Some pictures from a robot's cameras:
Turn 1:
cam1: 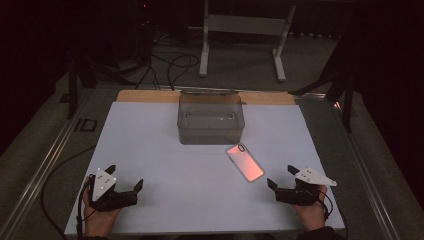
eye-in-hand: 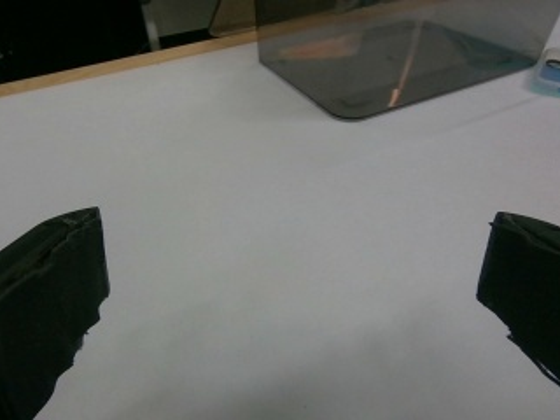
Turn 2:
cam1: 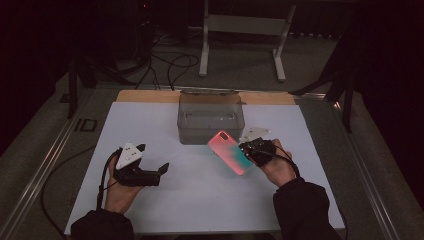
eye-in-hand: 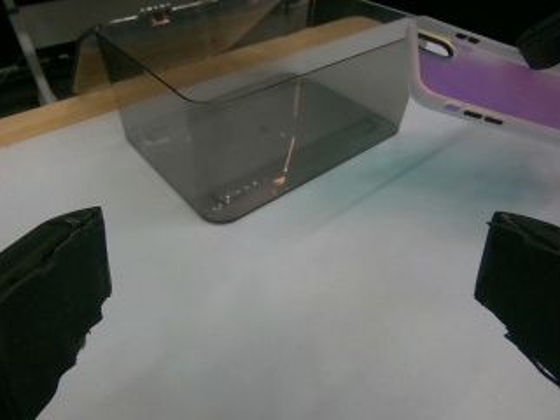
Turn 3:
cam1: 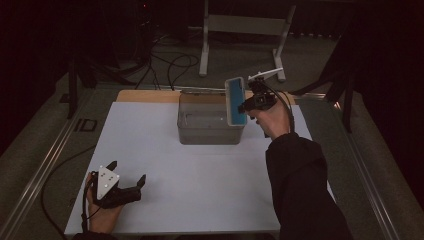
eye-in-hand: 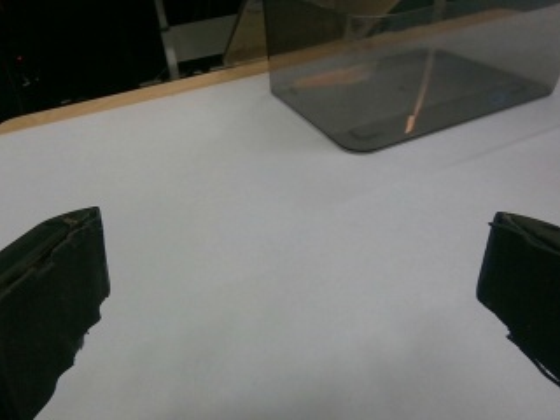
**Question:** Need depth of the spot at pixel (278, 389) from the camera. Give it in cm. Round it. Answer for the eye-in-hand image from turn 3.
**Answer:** About 16 cm

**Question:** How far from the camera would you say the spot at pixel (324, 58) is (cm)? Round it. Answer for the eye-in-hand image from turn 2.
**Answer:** About 42 cm

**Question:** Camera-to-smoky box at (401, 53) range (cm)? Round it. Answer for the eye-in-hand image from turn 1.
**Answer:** About 28 cm

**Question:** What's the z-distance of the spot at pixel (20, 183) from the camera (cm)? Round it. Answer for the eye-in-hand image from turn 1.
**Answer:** About 25 cm

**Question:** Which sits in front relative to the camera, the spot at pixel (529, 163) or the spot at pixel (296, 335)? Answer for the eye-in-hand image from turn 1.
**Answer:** The spot at pixel (296, 335)

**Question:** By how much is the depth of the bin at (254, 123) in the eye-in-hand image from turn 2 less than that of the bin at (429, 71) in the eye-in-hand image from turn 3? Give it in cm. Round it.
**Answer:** 4 cm

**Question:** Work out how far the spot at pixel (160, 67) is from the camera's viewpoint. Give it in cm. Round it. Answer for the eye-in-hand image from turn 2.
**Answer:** About 36 cm

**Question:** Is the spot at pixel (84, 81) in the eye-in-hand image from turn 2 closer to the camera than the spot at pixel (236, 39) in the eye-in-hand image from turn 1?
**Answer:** Yes

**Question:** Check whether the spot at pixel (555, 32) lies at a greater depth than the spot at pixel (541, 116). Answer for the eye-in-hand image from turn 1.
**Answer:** Yes

